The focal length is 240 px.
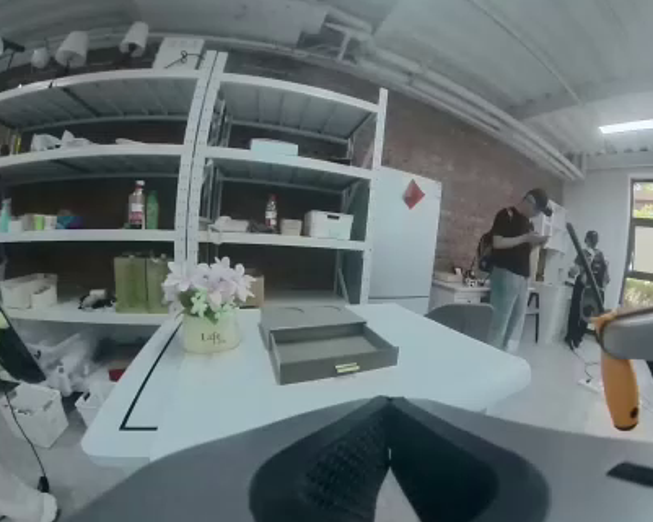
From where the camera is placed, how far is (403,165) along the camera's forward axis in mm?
2163

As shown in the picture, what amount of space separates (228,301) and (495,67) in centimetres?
294.2

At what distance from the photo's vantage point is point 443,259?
2.391 metres

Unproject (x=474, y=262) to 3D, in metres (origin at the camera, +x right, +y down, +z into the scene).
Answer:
(1.482, -0.002, 2.186)

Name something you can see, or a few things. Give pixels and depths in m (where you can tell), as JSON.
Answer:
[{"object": "box", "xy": [324, 347], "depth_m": 0.532}, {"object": "orange handle", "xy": [619, 389]}]

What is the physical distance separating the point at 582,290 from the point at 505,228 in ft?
6.682

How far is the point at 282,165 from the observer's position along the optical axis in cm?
129.3

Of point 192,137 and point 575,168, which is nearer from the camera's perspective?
point 192,137

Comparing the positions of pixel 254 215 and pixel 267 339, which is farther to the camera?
pixel 254 215

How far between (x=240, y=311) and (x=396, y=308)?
0.572 metres

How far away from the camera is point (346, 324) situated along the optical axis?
57.6cm

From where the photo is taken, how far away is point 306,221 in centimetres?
148.8

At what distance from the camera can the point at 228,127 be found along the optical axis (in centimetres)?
169.9

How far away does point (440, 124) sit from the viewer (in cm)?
223.0

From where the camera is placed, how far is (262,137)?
1.826 metres

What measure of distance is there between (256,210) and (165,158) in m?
0.760

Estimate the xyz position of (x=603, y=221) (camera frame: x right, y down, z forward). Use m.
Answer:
(4.325, -0.760, 2.408)
